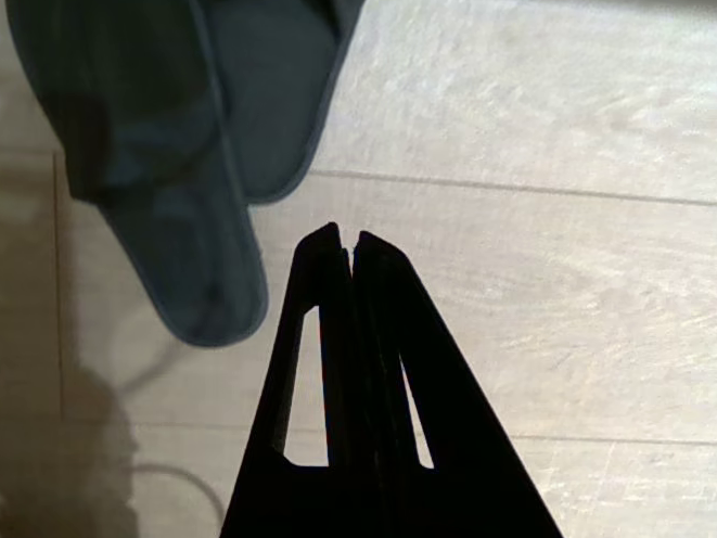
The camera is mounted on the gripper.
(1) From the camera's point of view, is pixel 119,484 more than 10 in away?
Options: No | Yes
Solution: Yes
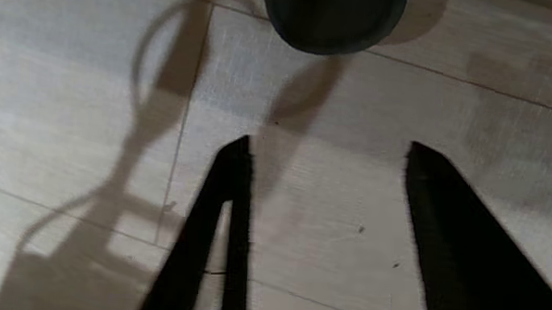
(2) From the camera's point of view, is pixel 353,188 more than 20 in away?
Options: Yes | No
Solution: No
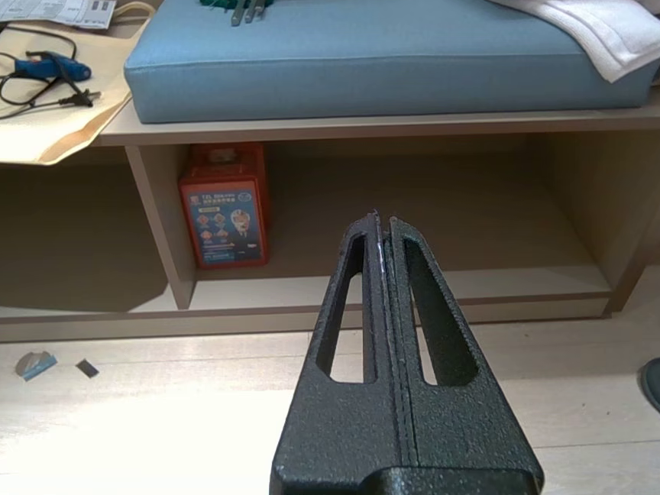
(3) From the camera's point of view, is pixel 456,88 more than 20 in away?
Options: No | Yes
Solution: Yes
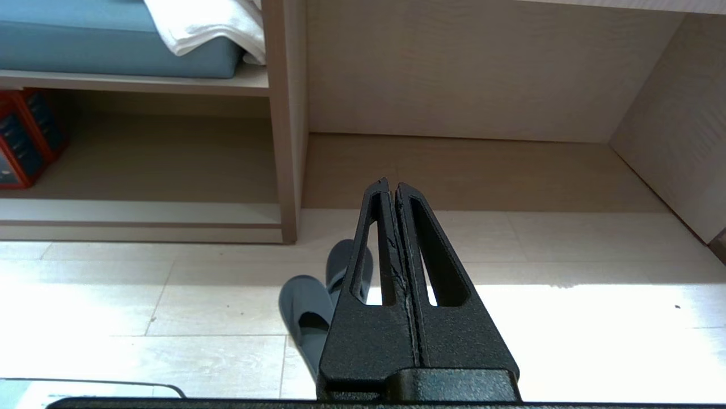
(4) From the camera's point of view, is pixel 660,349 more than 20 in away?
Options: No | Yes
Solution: Yes
